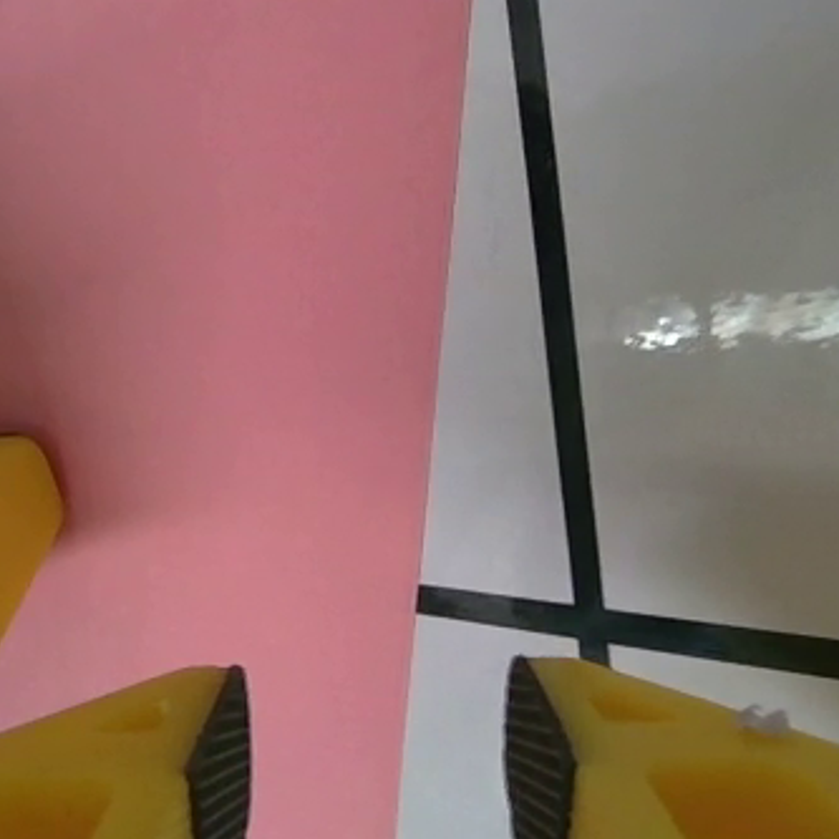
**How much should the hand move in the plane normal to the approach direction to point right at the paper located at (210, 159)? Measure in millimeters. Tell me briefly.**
You'd move 22 millimeters left and 34 millimeters up.

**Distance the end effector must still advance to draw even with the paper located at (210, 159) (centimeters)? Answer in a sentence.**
The gripper's remaining advance to be level with the paper located at (210, 159) is 6.5 centimeters.

